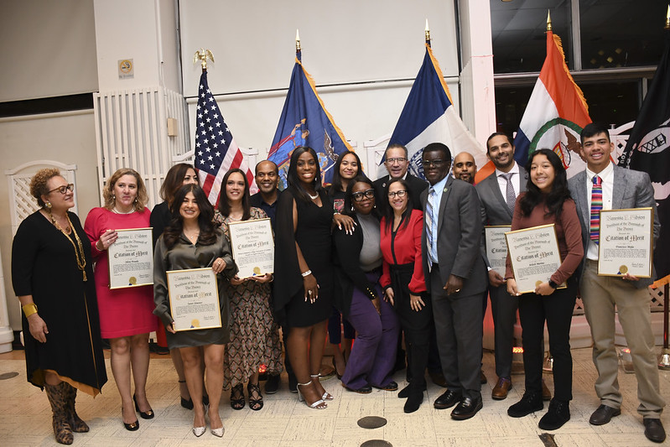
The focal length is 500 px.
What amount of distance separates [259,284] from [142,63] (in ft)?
10.8

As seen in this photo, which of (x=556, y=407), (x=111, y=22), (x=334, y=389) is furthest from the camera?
(x=111, y=22)

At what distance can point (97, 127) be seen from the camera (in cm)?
548

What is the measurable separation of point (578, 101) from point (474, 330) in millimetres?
2138

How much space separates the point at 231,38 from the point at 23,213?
2989mm

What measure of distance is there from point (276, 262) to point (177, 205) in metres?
0.72

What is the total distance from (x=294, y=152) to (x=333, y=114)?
245 centimetres

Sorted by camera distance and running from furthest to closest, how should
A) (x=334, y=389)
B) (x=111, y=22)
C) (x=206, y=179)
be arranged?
(x=111, y=22)
(x=206, y=179)
(x=334, y=389)

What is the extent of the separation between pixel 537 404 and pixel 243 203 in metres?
2.32

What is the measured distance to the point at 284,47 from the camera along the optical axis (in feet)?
18.8

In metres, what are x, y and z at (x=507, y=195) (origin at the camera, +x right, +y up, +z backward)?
(1.17, 0.19, -3.40)

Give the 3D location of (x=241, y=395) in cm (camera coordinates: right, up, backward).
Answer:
(-66, -122, -358)

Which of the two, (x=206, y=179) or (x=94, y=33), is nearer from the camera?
(x=206, y=179)

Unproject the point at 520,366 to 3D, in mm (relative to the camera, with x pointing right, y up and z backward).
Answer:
(1439, -1107, -3908)

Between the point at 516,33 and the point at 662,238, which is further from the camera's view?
the point at 516,33

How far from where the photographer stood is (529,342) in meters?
3.14

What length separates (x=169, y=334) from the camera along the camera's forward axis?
310cm

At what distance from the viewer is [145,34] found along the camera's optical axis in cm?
541

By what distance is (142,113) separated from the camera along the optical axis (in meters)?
5.45

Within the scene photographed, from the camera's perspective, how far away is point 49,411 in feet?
12.2

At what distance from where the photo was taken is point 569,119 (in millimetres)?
4059

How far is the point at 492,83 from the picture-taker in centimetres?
503
